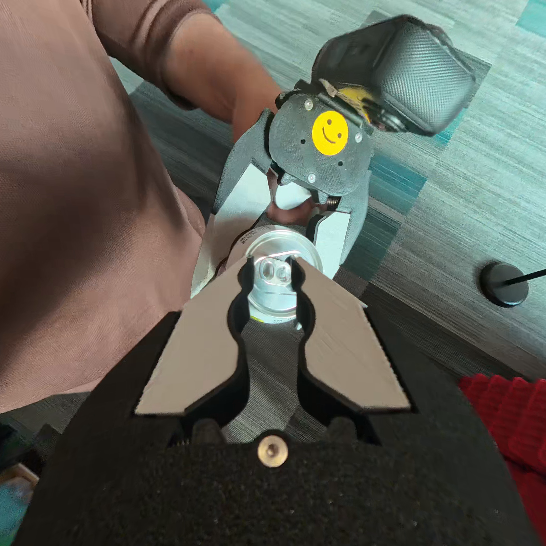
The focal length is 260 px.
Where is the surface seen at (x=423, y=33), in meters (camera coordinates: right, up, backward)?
(0.051, 0.080, -0.091)

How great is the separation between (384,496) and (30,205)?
0.232 m

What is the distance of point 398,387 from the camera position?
67mm

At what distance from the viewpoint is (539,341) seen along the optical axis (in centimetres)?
129.6

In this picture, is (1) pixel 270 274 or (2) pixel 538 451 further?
(2) pixel 538 451

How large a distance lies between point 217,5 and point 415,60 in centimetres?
263.7

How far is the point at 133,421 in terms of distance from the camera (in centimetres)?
5.9

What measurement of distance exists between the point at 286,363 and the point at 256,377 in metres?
0.161

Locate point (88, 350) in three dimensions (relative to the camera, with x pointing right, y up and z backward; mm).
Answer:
(-181, -77, -254)

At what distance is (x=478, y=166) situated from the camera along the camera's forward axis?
1.598 m

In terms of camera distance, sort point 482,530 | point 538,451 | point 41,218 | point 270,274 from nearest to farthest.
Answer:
point 482,530
point 270,274
point 41,218
point 538,451

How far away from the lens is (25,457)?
1079 millimetres

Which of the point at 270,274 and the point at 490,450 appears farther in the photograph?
the point at 270,274

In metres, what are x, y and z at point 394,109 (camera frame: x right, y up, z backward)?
(0.048, 0.064, -0.105)

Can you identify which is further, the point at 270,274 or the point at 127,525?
the point at 270,274

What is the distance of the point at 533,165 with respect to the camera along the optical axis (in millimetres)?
1609

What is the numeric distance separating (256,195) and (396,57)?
0.099m

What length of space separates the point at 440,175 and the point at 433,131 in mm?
1809

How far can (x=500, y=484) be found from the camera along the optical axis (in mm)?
48

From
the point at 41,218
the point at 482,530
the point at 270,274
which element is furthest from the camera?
the point at 41,218

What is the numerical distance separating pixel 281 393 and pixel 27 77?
1.258 meters

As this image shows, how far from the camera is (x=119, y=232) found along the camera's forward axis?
24.4 cm

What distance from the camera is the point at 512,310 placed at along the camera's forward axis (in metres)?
1.341
